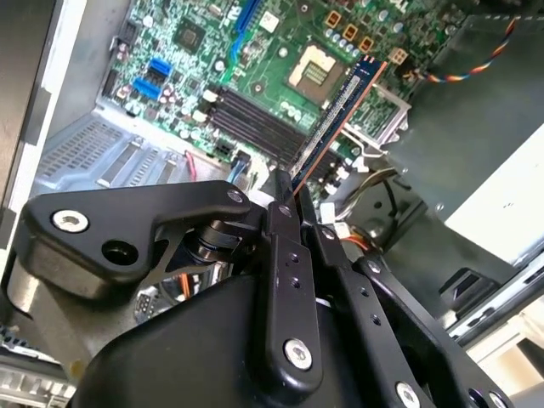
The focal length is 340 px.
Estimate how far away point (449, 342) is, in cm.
9.1
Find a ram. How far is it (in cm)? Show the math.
Location: (340, 119)
Edge pixels: (291, 177), (374, 59)
Size in pixels = √((374 − 291)² + (177 − 59)²) = 144 px
Real size ≈ 5.8 cm
Depth = focal length × real size ÷ size in pixels = 340 × 5.8 ÷ 144 = 13.7 cm
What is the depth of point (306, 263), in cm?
9.4
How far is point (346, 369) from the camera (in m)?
0.073
